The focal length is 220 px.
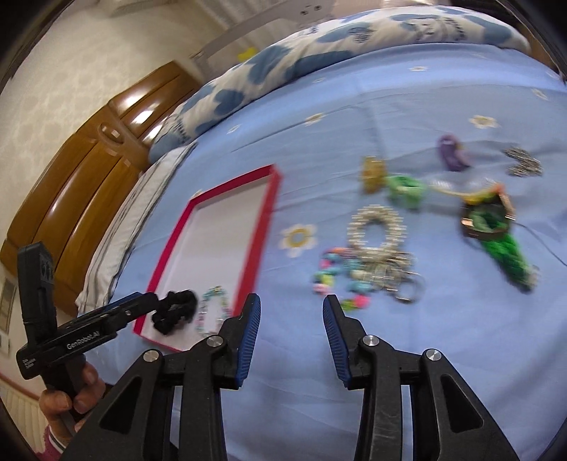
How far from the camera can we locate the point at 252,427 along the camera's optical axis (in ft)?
0.454

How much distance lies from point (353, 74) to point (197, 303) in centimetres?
68.0

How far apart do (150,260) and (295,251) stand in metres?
0.374

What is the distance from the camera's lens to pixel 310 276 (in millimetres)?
211

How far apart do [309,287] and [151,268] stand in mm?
370

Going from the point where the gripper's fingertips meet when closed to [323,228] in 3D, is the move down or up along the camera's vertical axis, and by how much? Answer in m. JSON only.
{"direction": "up", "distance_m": 0.054}

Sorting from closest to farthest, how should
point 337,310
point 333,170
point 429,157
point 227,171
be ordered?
point 337,310 → point 429,157 → point 333,170 → point 227,171

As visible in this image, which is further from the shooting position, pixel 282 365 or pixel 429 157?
pixel 429 157

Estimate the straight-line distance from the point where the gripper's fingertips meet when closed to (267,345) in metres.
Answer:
0.084

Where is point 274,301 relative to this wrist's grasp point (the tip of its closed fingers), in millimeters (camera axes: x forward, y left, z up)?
(84, 15, -22)

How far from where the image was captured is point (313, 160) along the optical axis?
32.2cm

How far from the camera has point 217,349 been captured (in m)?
0.072

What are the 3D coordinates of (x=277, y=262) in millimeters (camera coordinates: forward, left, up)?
(243, 12, -22)

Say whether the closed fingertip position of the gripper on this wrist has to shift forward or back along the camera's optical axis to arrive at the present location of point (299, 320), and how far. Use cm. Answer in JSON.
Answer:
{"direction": "forward", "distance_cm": 5.9}

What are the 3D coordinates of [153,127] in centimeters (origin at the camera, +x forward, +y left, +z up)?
(99.9, 81.8, 70.5)

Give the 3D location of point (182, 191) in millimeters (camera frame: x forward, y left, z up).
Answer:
(556, 302, 148)

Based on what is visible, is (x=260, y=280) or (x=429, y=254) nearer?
(x=429, y=254)

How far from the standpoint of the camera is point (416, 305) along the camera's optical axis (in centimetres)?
14.4

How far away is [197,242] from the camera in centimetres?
35.6

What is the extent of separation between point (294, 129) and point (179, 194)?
366 mm

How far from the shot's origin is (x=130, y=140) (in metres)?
0.879

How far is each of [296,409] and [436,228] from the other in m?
0.199

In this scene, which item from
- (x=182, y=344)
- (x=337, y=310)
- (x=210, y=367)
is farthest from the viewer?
(x=182, y=344)

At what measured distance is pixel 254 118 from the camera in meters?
0.600

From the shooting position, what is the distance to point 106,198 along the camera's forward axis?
77.5 centimetres

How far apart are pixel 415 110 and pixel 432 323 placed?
33.5 cm

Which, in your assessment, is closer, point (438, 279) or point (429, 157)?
point (438, 279)
